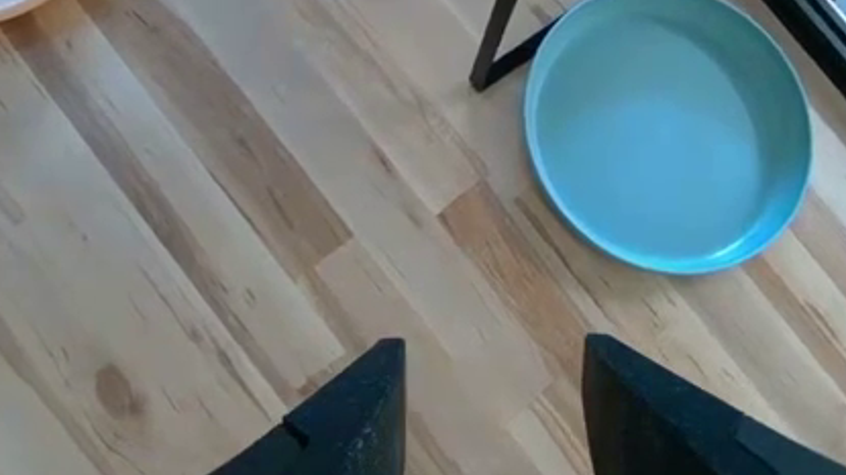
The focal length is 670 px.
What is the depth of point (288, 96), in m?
0.394
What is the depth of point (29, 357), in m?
0.349
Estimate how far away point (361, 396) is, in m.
0.081
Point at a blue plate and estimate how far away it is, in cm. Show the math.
Position in the image: (665, 109)
Edges: (526, 128), (810, 128)
Size in the image = 810 − 526 = 284 px
True size ≈ 18.2 cm
Depth = focal length × true size ÷ size in the image = 670 × 18.2 ÷ 284 = 42.9 cm
